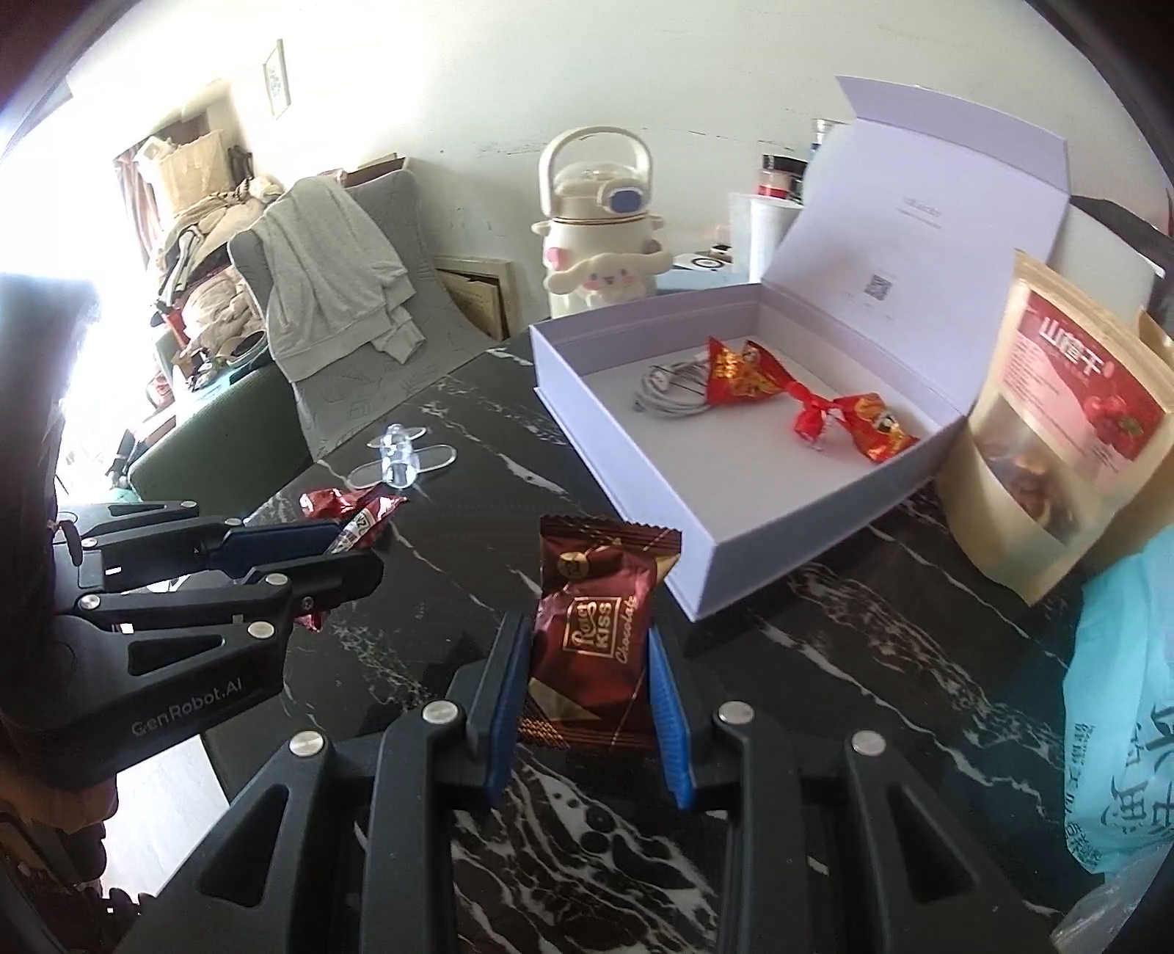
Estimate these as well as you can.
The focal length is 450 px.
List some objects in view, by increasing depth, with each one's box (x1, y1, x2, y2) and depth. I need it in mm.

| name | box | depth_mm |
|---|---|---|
| dried hawthorn pouch | [519, 517, 681, 749] | 112 |
| red candy wrapper | [787, 381, 917, 463] | 254 |
| red candy wrapper | [706, 337, 794, 406] | 301 |
| white cartoon water bottle | [532, 126, 672, 318] | 307 |
| grey coiled cable | [634, 359, 710, 417] | 326 |
| grey sweatshirt | [252, 176, 424, 382] | 729 |
| grey chair | [129, 170, 493, 516] | 798 |

